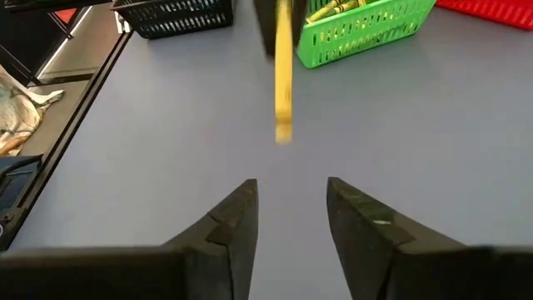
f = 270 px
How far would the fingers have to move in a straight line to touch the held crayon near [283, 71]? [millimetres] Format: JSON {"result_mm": 60}
